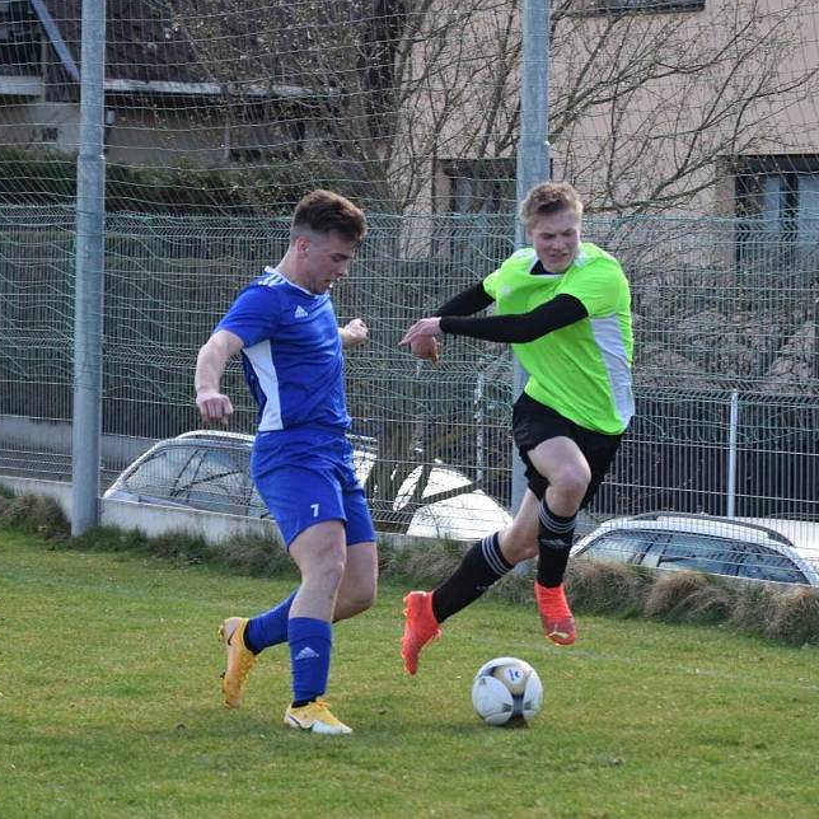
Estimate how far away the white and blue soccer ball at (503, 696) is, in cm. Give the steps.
Edge pixels: (470, 691), (543, 691)
True span ≈ 28.4 cm
Apparent span = 543 - 470 = 73 px
Focal length ≈ 3330 px
Depth = focal length * true span / apparent span = 3330 * 28.4 / 73 = 1295.5 cm
